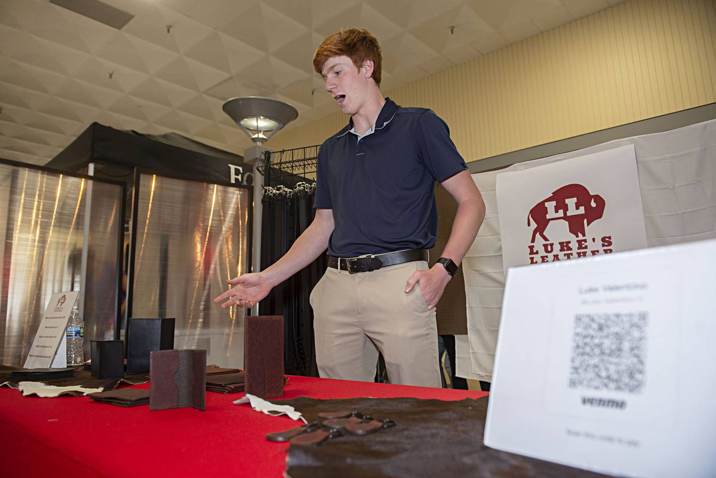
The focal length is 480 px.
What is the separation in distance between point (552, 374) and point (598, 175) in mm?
2504

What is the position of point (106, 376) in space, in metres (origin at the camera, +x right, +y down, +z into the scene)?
(-0.63, 0.34, 1.19)

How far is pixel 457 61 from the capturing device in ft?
17.5

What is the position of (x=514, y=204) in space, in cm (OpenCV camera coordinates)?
(95, -21, 290)

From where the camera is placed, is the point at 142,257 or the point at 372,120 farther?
the point at 142,257

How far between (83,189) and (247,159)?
1.07 meters

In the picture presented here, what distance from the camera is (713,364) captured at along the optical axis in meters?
0.33

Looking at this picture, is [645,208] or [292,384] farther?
[645,208]

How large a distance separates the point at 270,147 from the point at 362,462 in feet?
25.3

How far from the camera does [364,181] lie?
1.40 m

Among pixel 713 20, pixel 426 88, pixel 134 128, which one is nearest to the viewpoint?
pixel 713 20

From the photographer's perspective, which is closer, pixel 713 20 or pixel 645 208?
pixel 645 208

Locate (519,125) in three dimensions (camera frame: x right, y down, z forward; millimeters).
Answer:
(1650, -1164, 4871)

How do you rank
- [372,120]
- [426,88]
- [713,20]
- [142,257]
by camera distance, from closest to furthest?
[372,120]
[142,257]
[713,20]
[426,88]

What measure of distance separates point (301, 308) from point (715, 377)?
111 inches

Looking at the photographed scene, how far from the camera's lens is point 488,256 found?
3.04 meters

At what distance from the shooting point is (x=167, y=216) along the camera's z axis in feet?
9.96

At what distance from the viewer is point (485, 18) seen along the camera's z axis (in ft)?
14.9

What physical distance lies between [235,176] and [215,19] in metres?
1.69

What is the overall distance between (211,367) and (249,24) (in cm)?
420

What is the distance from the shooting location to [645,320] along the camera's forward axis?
361mm

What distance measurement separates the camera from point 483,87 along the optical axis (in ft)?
17.0

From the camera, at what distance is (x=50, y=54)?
16.8 ft
